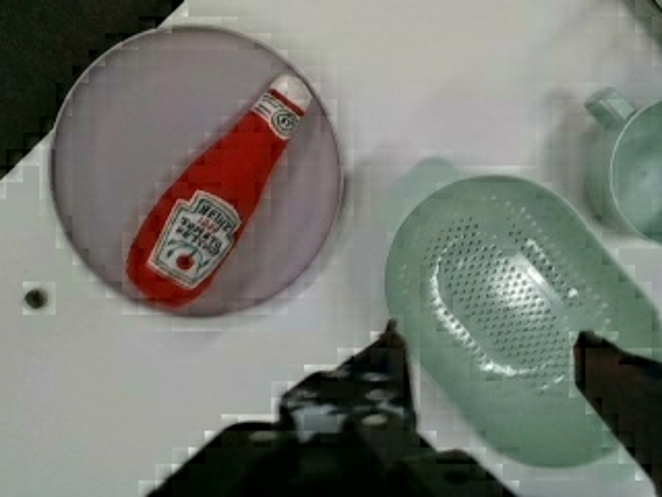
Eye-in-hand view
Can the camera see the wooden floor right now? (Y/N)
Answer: N
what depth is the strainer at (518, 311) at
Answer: Approx. 21.7 in
